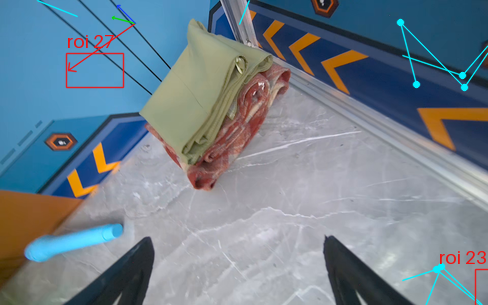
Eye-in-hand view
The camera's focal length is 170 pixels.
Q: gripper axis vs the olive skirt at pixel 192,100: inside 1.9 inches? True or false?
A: false
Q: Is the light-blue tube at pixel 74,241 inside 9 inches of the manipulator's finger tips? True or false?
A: false
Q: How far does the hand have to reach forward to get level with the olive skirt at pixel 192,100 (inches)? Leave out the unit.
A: 9.2
